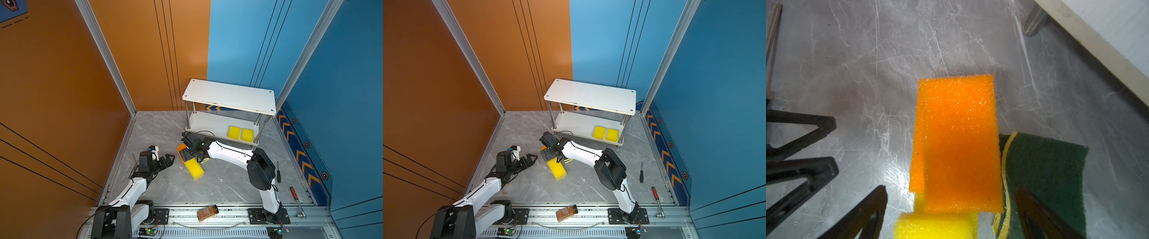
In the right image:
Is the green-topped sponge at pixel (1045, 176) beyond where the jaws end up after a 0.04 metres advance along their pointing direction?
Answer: No
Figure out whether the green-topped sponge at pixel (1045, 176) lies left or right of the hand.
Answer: Easy: right.
